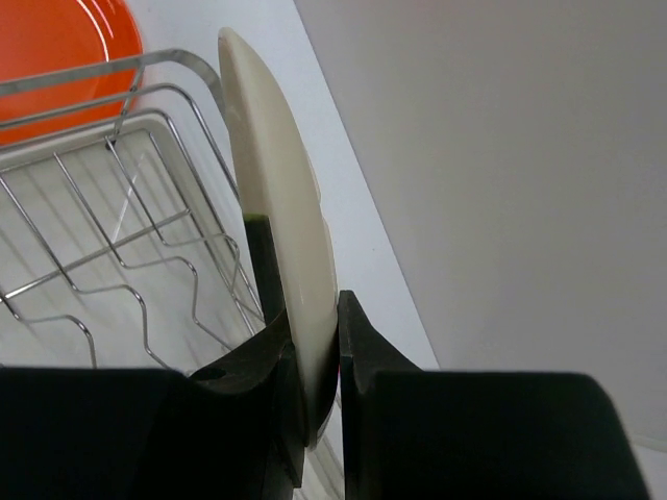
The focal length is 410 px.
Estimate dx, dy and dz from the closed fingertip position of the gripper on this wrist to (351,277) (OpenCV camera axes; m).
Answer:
(0.016, 0.016, 0.320)

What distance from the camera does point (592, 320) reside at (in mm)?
383

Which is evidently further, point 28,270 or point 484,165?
point 484,165

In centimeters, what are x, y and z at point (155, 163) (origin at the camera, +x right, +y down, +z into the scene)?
(-13.9, -6.2, 30.2)

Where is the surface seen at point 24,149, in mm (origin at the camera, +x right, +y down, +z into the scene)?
(-184, -56, 233)

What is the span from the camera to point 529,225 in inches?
14.85

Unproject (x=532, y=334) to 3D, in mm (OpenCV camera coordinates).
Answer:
(203, 94, 437)

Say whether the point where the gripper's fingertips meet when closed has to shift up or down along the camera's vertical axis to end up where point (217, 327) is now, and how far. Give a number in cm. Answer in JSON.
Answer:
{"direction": "down", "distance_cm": 4.6}

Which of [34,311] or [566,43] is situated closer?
[34,311]

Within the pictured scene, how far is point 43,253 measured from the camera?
258 millimetres

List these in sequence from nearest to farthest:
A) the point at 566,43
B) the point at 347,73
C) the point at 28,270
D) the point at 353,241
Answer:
the point at 28,270 → the point at 566,43 → the point at 347,73 → the point at 353,241

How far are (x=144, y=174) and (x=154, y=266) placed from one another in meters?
0.068

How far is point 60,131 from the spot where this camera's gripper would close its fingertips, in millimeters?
211

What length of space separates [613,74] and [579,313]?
215mm

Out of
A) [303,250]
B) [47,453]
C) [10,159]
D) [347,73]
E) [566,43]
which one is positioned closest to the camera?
[47,453]

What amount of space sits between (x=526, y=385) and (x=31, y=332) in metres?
0.305

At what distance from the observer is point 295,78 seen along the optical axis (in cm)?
42.4

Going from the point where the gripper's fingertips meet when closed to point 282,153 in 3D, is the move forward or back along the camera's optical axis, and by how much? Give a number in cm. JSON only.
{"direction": "back", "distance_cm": 4.2}

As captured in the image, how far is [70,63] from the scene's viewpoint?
285mm

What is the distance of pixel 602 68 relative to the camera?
285 mm

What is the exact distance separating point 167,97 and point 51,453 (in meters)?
0.357

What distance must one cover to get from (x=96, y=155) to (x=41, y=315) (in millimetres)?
109

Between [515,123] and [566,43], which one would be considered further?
[515,123]

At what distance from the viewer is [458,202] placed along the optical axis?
41.6cm

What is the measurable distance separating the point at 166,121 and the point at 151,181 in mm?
50

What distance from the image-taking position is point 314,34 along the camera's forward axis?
1.416ft

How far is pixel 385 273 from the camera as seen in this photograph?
50.6 cm
